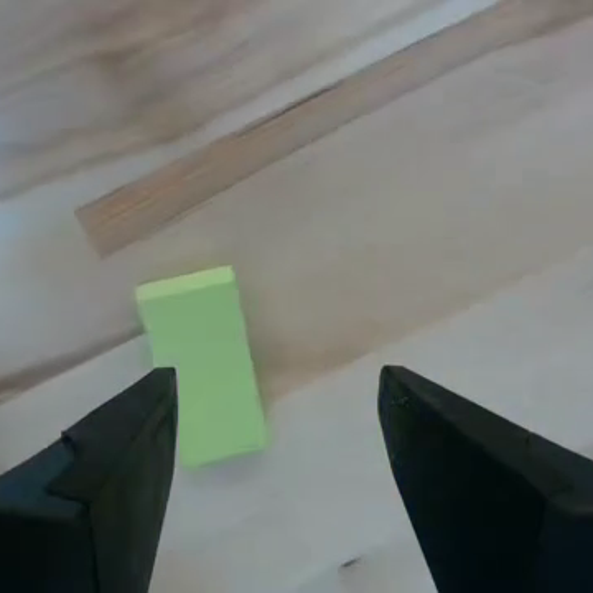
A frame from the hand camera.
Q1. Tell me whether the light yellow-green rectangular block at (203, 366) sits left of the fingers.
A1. yes

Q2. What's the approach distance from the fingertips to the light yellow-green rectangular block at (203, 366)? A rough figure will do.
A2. 0.06 m

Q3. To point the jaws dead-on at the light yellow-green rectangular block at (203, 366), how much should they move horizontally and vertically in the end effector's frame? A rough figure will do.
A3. left 0.02 m, then down 0.02 m

